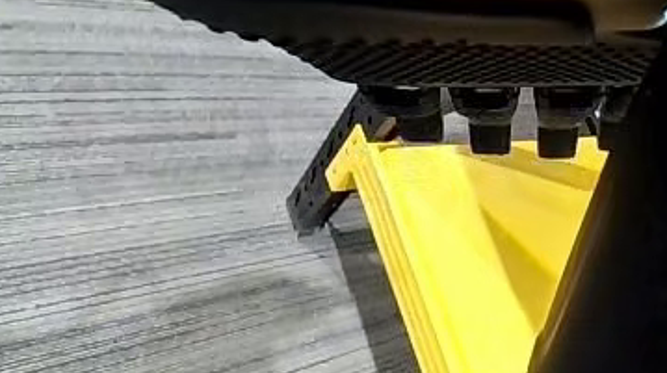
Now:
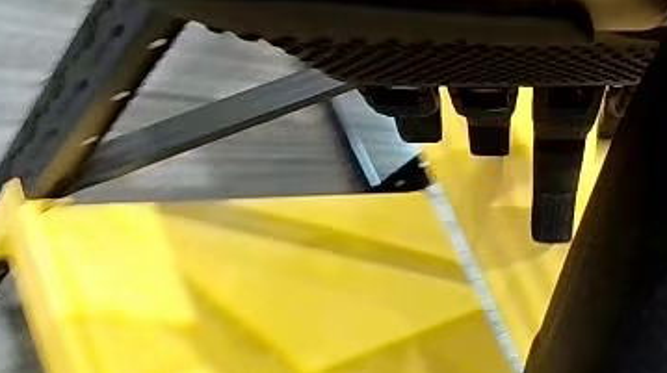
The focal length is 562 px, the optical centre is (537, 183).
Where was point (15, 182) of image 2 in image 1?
[355, 122]
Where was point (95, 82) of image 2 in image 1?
hidden
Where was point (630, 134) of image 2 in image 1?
on the gripper
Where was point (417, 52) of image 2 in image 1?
on the gripper
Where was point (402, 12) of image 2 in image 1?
on the gripper
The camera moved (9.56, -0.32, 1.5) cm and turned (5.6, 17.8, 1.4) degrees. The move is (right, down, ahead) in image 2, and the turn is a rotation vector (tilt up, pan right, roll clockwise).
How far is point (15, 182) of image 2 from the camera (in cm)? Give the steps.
Match in image 1: (355, 122)
Lens distortion: small
Without the rotation = (355, 122) rotated by (-5.6, -17.8, -1.4) degrees = (133, 180)
Disparity in x = 133 - 15 = 118 px
Pixels from centre = 133 - 537 = -404 px
Depth = (focal length × move right - pixels from centre × move ahead) / disparity = (562 × 9.56 - (-404) × 1.5) / 118 = (5372.72 - (-606)) / 118 = 5978.72 / 118 = 50.7 cm
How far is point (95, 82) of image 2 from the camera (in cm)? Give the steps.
Match in image 1: hidden, so can't triangulate
Depth by eye ≈ 42.2 cm
